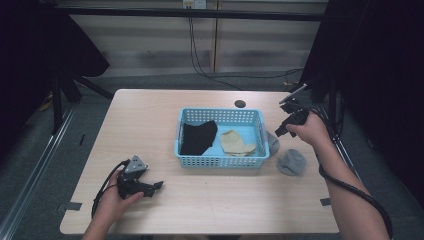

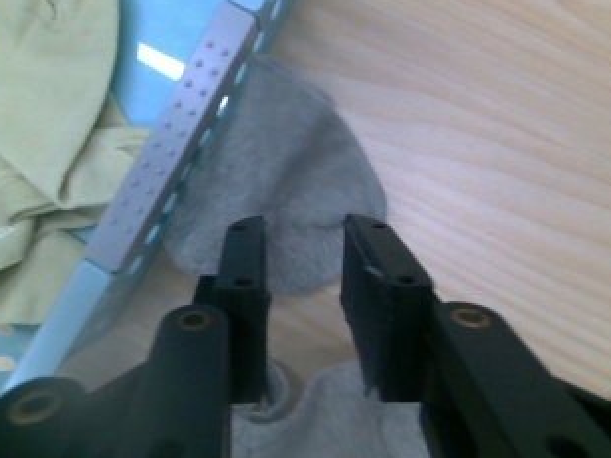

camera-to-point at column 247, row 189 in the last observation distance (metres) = 0.174
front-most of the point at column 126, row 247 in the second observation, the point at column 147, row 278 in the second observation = point at column 126, row 247 in the second observation
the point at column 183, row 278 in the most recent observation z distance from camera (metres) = 0.194
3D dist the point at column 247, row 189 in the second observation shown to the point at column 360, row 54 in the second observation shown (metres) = 0.080
